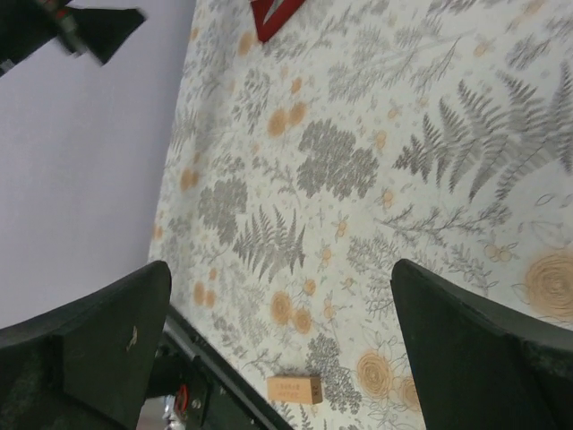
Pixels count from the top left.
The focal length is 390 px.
The range from the camera to the spot at (184, 77) is 79cm.
A straight line from the spot at (127, 90) to the spot at (194, 318) would be 49cm long.
Between the spot at (184, 77) and the spot at (341, 41), the distance is 45cm.
The distance between the lens and the spot at (127, 90) is 79cm.
Of the spot at (194, 318) and the spot at (350, 356), the one farther from the camera is the spot at (194, 318).
